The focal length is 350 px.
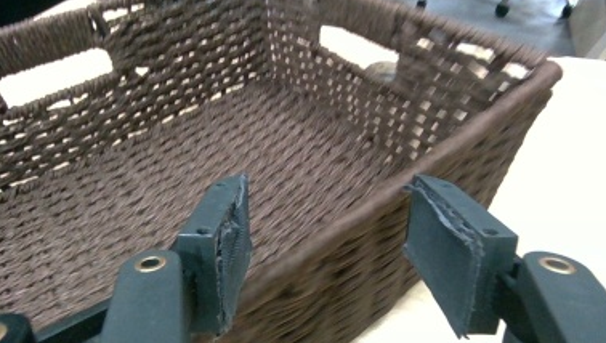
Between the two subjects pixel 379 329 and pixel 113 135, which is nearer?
pixel 379 329

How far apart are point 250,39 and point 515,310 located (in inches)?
14.48

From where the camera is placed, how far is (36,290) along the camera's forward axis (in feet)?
0.77

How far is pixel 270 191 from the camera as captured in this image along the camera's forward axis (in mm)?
286

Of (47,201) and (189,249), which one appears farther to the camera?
(47,201)

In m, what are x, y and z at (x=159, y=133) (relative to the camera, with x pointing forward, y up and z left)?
(0.340, 0.037, 0.141)

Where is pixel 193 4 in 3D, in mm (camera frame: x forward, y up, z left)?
(332, 160, 105)

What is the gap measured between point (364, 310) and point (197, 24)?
11.85 inches

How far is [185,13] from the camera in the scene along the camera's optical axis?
33.1 centimetres

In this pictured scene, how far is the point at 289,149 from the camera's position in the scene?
1.045ft

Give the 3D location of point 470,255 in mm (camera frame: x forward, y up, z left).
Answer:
(72, -18, -35)

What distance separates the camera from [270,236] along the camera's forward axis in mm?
256

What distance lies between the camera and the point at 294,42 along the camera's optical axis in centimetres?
35.8

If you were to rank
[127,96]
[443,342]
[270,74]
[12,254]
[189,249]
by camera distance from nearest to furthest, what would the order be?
[189,249] < [443,342] < [12,254] < [127,96] < [270,74]

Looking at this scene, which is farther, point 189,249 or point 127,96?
point 127,96

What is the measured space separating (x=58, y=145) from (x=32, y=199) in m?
0.05

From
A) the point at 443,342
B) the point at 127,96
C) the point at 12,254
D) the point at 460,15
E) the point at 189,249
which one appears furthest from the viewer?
the point at 460,15

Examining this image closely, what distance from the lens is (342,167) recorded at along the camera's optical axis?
300 millimetres

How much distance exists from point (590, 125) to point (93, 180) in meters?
0.45

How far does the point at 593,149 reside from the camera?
0.29 metres

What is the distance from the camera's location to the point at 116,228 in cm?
26.7

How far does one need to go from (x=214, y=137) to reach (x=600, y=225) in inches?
12.41

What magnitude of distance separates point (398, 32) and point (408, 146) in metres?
0.09
